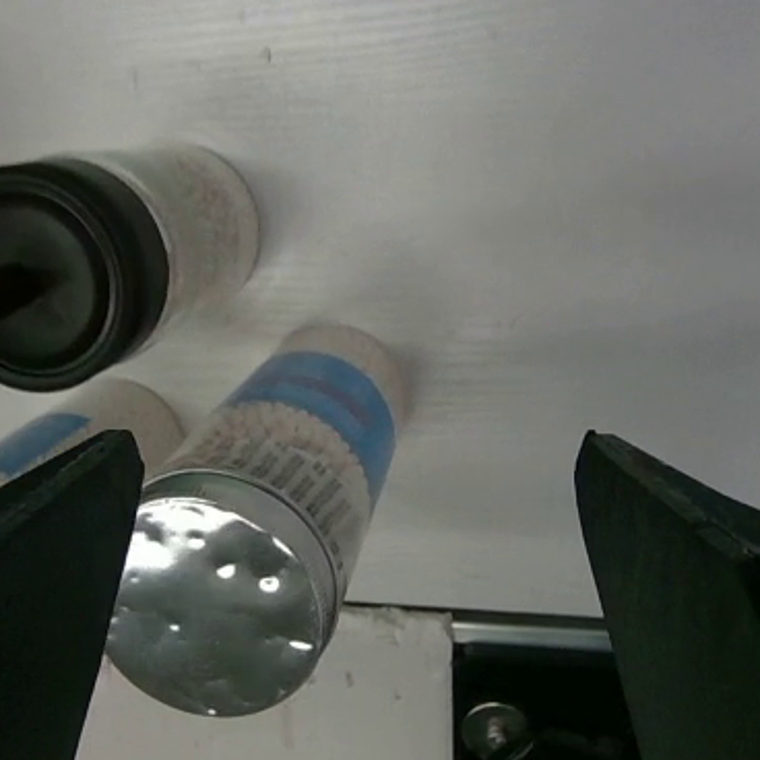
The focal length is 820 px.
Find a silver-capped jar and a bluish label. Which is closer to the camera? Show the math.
Silver-capped jar: pixel (250, 523), depth ≈ 17.5 cm
Bluish label: pixel (321, 385), depth ≈ 24.9 cm
Depths: 17.5 < 24.9
Closer to the camera: silver-capped jar
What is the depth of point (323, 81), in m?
0.290
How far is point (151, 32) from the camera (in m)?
0.296
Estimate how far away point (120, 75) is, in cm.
30.3
